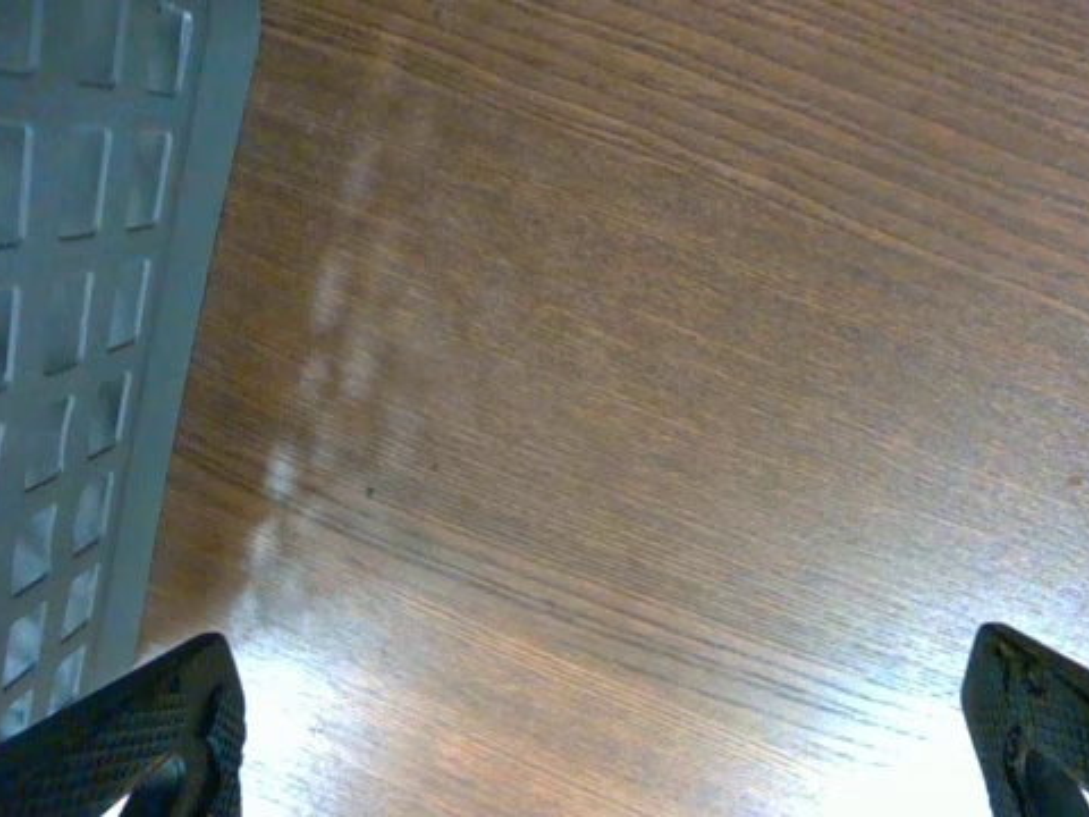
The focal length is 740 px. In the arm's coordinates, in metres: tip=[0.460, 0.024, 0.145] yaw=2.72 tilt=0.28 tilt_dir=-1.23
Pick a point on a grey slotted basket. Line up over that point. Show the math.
Grey slotted basket: at (64, 100)
Going straight down, the gripper lands at: (695, 399)
Offset right in the image: about -0.141 m
Offset up in the image: about 0.082 m
Image right, in the arm's axes = (cos(yaw), sin(yaw)) = (cos(2.72), sin(2.72)) = (-0.912, 0.409)
Image up, in the arm's axes = (-sin(yaw), cos(yaw)) = (-0.409, -0.912)
Move = offset right * image right + offset up * image up = -0.141 * (-0.912, 0.409) + 0.082 * (-0.409, -0.912) = (0.095, -0.132) m
Goal = tip + move = (0.460, 0.024) + (0.095, -0.132) = (0.555, -0.108) m
Length of the move = sqrt(0.095^2 + (-0.132)^2) = 0.163 m
Lined up already (within 0.02 m)? 0.163 >= 0.02, so no
